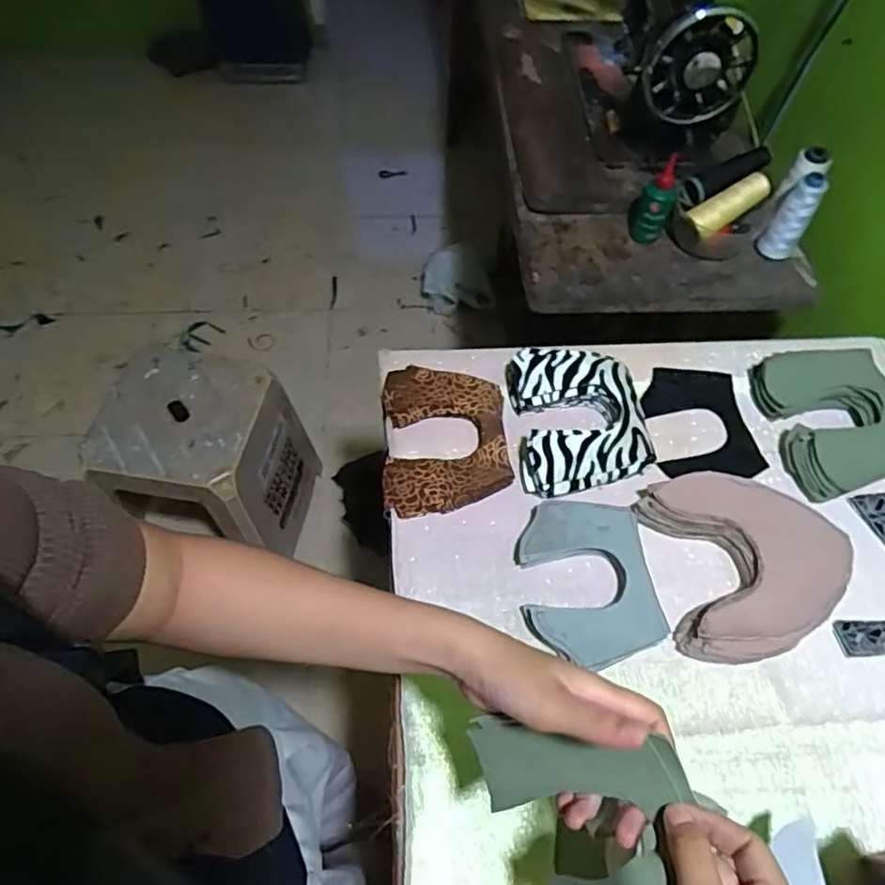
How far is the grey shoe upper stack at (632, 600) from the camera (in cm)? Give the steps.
Opposite edges: (592, 503), (592, 671)
Actual size ≈ 15.7 cm
Size in the image = 671 - 503 = 168 px
Focal length ≈ 610 px
Distance = focal length · actual size / size in the image = 610 · 15.7 / 168 = 57.0 cm
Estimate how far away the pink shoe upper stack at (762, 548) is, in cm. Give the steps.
Opposite edges: (644, 526), (838, 528)
Actual size ≈ 18.6 cm
Size in the image = √((838 - 644)² + (528 - 526)²) = 194 px
Distance = focal length · actual size / size in the image = 610 · 18.6 / 194 = 58.5 cm
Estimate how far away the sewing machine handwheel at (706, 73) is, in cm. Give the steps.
Opposite edges: (699, 8), (699, 125)
Actual size ≈ 14.8 cm
Size in the image = 125 - 8 = 117 px
Distance = focal length · actual size / size in the image = 610 · 14.8 / 117 = 77.2 cm
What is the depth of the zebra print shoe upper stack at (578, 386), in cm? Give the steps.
Opposite edges: (518, 451), (655, 452)
Actual size ≈ 14.9 cm
Size in the image = √((655 - 518)² + (452 - 451)²) = 137 px
Distance = focal length · actual size / size in the image = 610 · 14.9 / 137 = 66.3 cm
